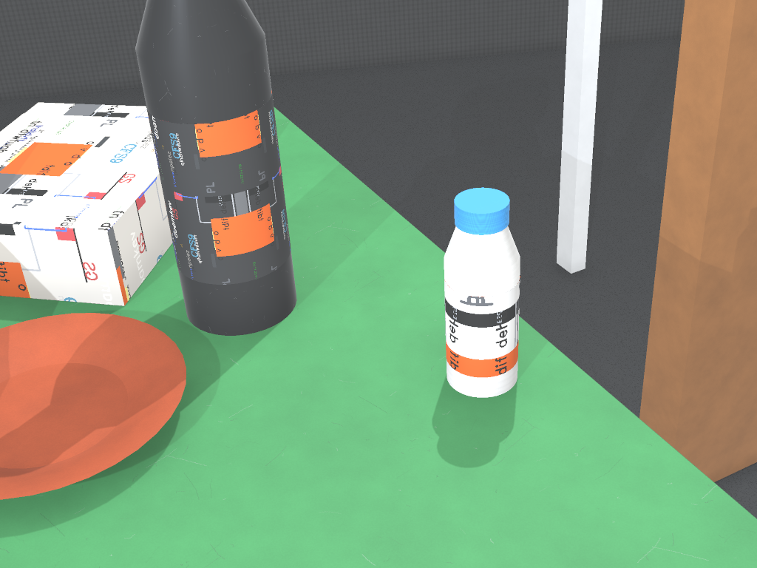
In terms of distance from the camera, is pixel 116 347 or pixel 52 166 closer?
pixel 116 347

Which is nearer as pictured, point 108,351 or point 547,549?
point 547,549

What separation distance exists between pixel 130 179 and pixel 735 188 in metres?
0.970

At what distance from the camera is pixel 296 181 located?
84.2cm

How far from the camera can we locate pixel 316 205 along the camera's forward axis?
803 millimetres

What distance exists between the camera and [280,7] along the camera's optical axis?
3.424 m

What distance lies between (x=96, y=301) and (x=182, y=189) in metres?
0.139

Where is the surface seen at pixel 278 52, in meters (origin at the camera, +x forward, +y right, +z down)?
(3.507, -0.351, -0.811)

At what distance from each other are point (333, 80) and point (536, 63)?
71.0cm

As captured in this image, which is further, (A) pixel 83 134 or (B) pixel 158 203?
(A) pixel 83 134

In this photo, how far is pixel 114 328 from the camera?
2.119 feet

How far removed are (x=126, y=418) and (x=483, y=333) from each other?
213 mm

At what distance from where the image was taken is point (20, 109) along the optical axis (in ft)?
11.186

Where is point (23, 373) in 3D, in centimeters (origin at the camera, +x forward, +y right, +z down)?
(62.8, -22.3, 5.6)

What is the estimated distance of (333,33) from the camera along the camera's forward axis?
349.3 cm

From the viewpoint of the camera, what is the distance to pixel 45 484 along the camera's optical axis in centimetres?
52.5

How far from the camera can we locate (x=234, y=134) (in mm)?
585
